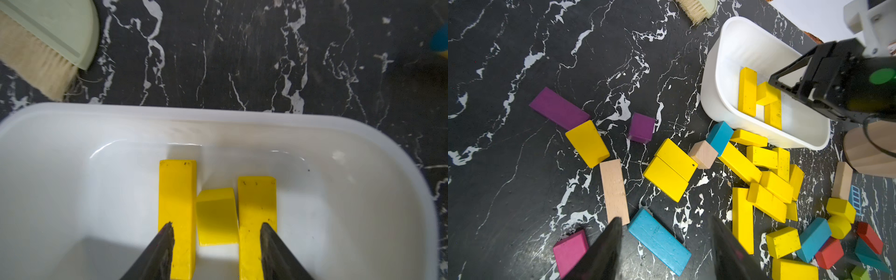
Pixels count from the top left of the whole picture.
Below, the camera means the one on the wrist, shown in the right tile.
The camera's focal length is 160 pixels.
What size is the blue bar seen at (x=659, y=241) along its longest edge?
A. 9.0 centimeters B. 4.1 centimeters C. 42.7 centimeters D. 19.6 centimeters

A.

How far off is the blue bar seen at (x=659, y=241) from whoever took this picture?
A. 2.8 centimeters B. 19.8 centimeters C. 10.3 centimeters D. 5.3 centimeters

B.

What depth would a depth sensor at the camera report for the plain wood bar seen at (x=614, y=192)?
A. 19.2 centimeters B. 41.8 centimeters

A.

